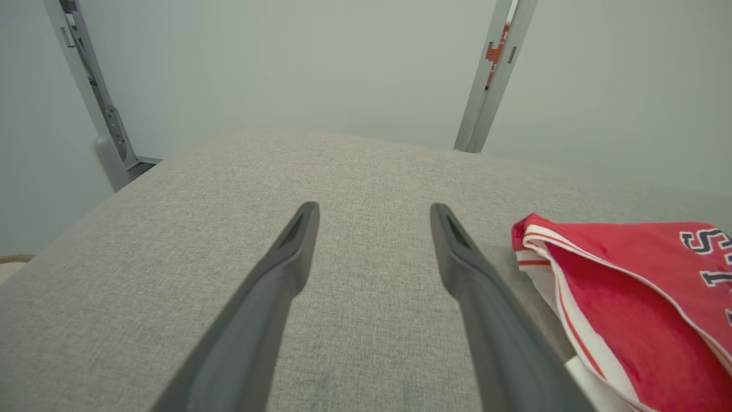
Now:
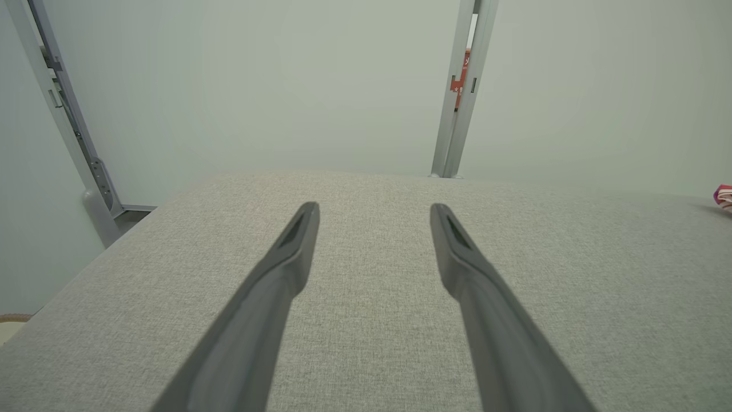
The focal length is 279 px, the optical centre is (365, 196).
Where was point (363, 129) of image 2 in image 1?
[387, 95]
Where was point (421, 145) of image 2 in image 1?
[447, 117]
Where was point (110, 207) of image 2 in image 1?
[123, 157]
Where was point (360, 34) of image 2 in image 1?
out of view
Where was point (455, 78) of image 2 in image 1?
[492, 45]
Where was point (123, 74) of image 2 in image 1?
[138, 18]
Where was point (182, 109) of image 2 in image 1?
[198, 60]
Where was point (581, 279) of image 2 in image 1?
hidden
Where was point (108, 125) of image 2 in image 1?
[122, 72]
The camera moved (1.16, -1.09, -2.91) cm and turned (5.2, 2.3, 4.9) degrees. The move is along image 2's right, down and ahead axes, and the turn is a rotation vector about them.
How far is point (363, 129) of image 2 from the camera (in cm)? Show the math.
Match in image 1: (387, 95)
Lens distortion: small
Without the rotation = (387, 95) rotated by (-5.2, -2.3, -4.9) degrees = (368, 122)
Disparity in y = 122 - 129 = -7 px, too small to triangulate
Depth ≈ 74.3 cm
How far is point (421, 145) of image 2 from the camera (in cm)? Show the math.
Match in image 1: (447, 117)
Lens distortion: small
Without the rotation = (447, 117) rotated by (-5.2, -2.3, -4.9) degrees = (428, 138)
Disparity in x = 428 - 421 = 7 px, too small to triangulate
Depth ≈ 76.1 cm
